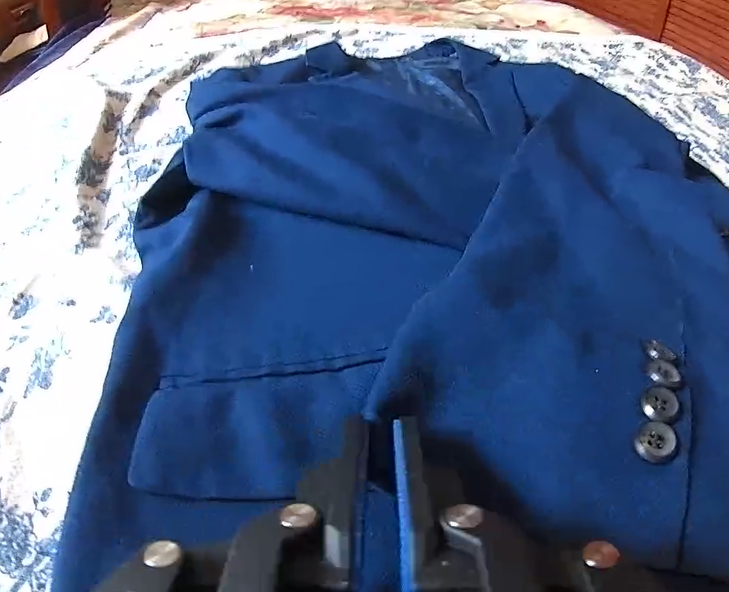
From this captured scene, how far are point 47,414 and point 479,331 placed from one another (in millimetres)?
171

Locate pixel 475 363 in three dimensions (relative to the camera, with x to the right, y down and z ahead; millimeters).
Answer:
(37, 22, 141)

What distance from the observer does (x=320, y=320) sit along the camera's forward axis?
0.547ft

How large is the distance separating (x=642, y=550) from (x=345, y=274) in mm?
153

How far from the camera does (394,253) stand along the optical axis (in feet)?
0.655

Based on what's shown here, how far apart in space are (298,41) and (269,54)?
6.9 centimetres

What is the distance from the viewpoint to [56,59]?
2.181ft

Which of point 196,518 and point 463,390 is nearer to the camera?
point 196,518

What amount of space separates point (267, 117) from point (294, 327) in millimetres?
162

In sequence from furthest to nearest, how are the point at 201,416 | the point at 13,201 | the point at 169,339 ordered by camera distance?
the point at 13,201 → the point at 169,339 → the point at 201,416

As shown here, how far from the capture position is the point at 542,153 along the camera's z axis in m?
0.264

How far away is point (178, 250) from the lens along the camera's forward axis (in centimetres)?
19.1

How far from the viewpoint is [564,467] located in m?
0.114

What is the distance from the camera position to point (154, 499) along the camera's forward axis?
10.9cm

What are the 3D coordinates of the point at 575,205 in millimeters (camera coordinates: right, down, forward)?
(114, -50, 217)

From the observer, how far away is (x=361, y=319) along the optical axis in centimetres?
16.5

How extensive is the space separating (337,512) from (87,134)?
376 millimetres

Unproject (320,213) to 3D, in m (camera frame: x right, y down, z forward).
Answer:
(-0.022, -0.042, 0.219)

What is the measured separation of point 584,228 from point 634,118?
261 mm

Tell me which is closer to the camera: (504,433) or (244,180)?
(504,433)

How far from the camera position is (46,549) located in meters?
0.094

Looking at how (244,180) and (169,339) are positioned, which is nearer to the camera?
(169,339)

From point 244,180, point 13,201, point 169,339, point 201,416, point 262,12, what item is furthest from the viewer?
point 262,12
